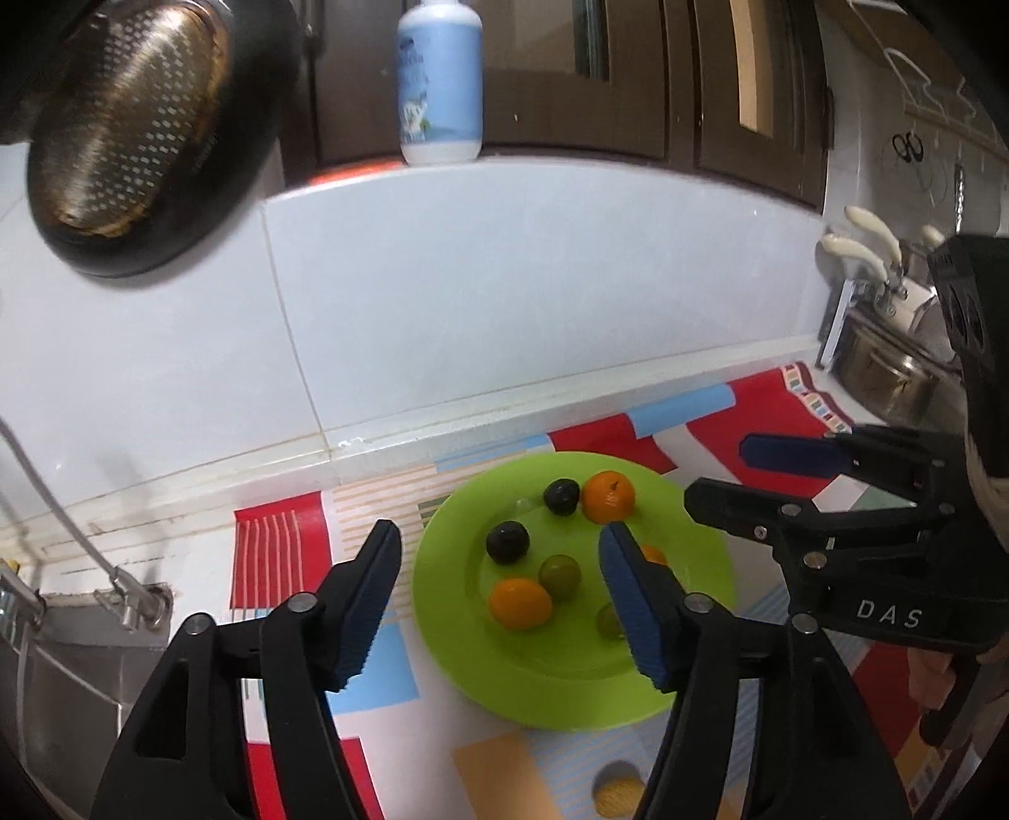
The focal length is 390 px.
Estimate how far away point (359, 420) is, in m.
0.298
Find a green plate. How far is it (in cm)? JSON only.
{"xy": [555, 676], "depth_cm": 18.8}
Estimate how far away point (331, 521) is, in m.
0.284
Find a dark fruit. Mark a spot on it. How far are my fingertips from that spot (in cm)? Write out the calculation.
Where the fingertips would meet: at (499, 528), depth: about 13.1 cm
Dark fruit: at (509, 539), depth: about 24.8 cm
Forward = object depth - fingertip depth = 24.8 - 13.1 = 11.7 cm
Right of the fingertips: about 0.7 cm
Down from the fingertips: about 3.9 cm
Straight-line distance = sqrt(forward^2 + right^2 + down^2) = sqrt(11.7^2 + 0.7^2 + 3.9^2) = 12.4 cm
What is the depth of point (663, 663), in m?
0.063
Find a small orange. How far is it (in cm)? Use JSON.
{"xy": [607, 494], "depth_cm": 26.5}
